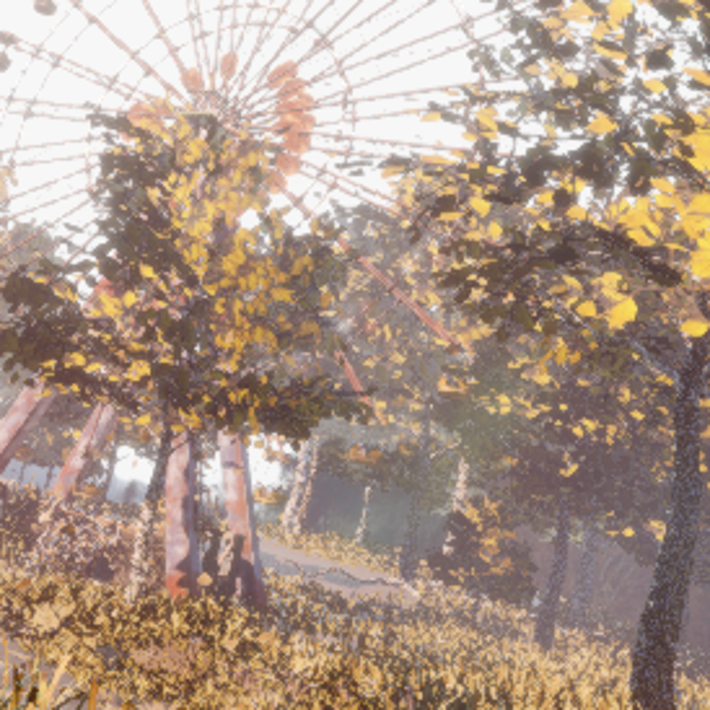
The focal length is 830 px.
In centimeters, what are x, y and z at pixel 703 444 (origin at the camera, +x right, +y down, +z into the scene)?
(1979, 479, 5172)

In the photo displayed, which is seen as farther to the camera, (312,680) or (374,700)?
(312,680)

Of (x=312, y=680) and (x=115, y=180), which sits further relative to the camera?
(x=115, y=180)

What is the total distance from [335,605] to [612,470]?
18.9 metres

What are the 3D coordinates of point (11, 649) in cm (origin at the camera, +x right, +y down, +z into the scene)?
(-1011, 845, 2427)

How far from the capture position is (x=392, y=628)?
157ft

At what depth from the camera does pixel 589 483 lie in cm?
5653

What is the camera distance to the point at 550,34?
106ft

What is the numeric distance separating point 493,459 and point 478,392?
12468mm

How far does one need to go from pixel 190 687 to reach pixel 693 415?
1785 centimetres

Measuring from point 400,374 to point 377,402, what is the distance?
472 cm

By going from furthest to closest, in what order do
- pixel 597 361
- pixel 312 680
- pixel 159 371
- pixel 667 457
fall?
1. pixel 667 457
2. pixel 597 361
3. pixel 159 371
4. pixel 312 680

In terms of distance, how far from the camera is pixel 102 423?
50.4 metres

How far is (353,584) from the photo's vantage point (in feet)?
227

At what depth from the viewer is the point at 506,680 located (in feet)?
77.6

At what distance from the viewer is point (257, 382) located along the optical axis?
26.8 metres

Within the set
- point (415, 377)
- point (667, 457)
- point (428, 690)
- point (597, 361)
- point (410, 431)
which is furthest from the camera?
point (410, 431)

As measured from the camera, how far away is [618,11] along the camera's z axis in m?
29.1

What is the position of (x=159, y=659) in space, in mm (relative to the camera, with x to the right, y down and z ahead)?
(-5881, 8777, 24969)

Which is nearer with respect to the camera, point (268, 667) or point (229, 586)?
point (268, 667)

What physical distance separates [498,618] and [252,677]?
54.3 meters

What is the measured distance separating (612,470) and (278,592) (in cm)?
2239

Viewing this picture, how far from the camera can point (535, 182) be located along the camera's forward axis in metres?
25.2
